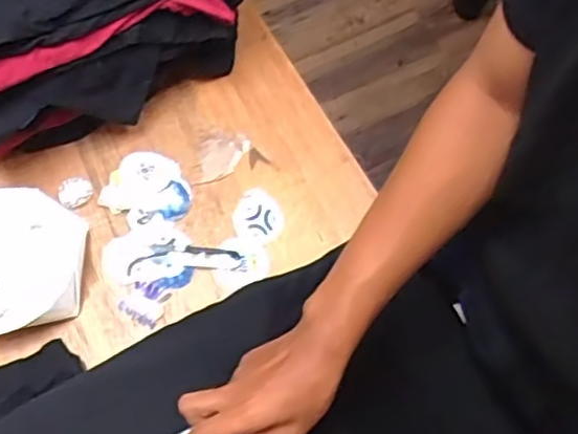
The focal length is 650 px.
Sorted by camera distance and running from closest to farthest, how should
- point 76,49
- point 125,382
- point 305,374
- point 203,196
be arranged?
point 305,374
point 125,382
point 76,49
point 203,196

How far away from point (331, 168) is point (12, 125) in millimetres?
381

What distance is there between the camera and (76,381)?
603 mm

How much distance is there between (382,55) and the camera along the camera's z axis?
1.857 metres

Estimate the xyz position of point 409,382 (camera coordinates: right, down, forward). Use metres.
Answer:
(0.136, 0.186, 0.746)

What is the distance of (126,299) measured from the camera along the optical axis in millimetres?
739

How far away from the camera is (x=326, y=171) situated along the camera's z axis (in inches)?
32.42

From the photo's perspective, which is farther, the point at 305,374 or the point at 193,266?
the point at 193,266

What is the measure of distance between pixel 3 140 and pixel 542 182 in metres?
0.575

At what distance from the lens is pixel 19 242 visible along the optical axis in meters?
0.746

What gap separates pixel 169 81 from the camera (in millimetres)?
814

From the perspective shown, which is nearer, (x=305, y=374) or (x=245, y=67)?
(x=305, y=374)

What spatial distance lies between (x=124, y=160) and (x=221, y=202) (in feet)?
0.428

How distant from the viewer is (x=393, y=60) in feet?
6.073

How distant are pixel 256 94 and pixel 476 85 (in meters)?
0.433

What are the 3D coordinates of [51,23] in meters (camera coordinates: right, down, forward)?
(-0.250, -0.204, 0.679)

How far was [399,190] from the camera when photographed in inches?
20.17

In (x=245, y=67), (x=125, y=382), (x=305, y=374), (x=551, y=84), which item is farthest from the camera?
(x=245, y=67)

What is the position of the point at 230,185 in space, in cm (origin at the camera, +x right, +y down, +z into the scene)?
(-7.2, -3.9, 80.5)

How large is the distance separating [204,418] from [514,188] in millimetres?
312

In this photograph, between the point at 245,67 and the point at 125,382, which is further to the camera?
the point at 245,67

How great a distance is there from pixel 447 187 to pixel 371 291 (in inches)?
3.91

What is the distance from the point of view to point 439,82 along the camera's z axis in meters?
1.842
